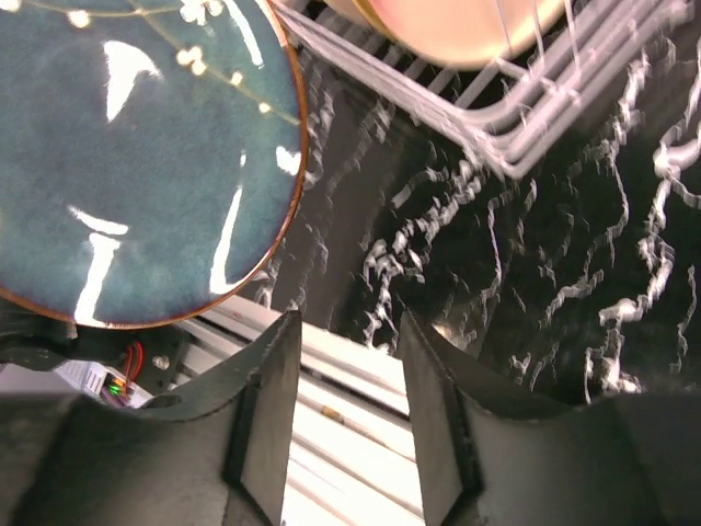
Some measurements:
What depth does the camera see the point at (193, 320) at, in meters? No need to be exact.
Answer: 0.44 meters
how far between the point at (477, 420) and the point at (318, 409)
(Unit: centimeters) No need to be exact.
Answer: 30 centimeters
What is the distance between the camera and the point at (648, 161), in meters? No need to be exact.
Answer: 0.27 meters
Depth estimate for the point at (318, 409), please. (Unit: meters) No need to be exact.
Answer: 0.34 meters
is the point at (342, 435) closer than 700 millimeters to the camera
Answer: yes
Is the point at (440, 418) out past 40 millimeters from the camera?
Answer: yes
